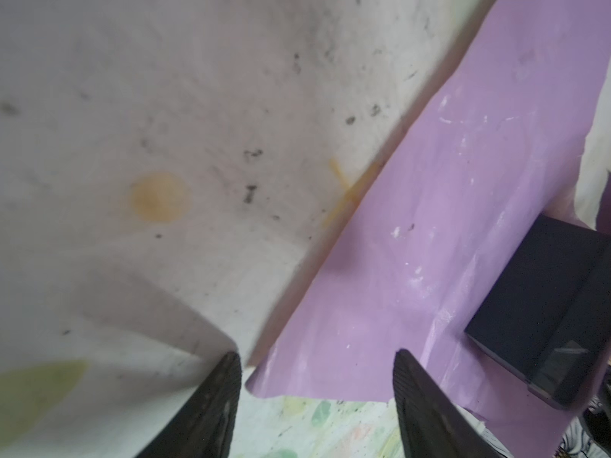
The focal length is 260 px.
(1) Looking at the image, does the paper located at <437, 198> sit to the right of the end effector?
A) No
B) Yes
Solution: B) Yes
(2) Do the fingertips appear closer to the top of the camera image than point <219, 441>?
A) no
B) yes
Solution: B) yes
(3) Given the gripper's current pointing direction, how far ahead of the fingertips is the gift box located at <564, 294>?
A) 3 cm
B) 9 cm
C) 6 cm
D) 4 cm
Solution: B) 9 cm
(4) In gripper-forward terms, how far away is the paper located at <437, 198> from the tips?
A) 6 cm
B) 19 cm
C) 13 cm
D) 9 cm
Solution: A) 6 cm
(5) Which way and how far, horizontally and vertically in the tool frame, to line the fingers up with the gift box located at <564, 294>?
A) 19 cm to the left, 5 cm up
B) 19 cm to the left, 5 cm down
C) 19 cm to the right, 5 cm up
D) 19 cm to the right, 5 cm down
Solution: D) 19 cm to the right, 5 cm down
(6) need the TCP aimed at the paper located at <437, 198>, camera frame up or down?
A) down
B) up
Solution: B) up
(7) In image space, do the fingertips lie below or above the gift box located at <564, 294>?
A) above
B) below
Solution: B) below
